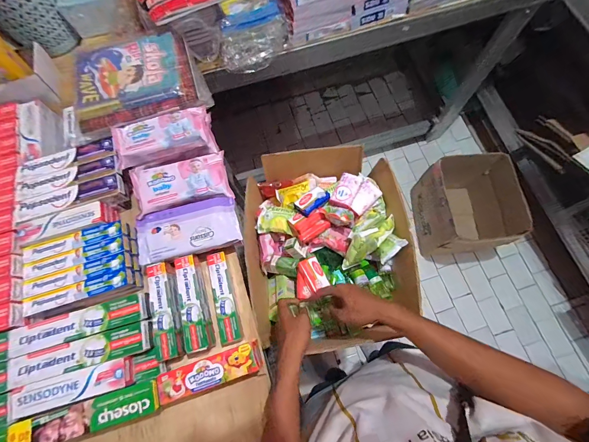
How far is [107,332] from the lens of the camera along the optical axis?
48.4cm

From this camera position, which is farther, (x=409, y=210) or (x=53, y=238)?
(x=409, y=210)

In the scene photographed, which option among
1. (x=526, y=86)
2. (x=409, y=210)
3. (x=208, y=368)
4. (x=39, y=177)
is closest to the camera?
(x=208, y=368)

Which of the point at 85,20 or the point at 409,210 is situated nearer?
the point at 85,20

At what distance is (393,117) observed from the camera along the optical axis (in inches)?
64.68

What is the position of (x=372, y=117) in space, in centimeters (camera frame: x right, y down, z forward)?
(44.3, -58.9, 163.1)

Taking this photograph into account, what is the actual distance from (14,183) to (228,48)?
1.814 feet

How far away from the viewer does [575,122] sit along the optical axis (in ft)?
3.379

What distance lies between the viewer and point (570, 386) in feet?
1.074

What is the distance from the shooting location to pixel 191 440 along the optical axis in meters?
0.496

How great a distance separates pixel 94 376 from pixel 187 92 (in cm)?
54.2

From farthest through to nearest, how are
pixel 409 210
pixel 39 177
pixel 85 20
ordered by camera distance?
pixel 409 210
pixel 85 20
pixel 39 177

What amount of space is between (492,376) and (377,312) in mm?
161

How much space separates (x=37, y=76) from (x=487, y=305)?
1734mm

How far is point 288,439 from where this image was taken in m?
0.389

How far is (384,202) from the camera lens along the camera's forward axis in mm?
683

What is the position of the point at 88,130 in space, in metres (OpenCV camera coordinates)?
(-0.422, -0.185, 0.584)

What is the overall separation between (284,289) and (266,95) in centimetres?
123.7

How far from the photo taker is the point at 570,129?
1067mm

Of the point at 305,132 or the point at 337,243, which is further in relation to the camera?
the point at 305,132

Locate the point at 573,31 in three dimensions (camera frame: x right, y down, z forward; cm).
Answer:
(86.5, -58.6, 88.6)

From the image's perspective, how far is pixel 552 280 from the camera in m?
1.300

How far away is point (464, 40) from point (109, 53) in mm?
1358
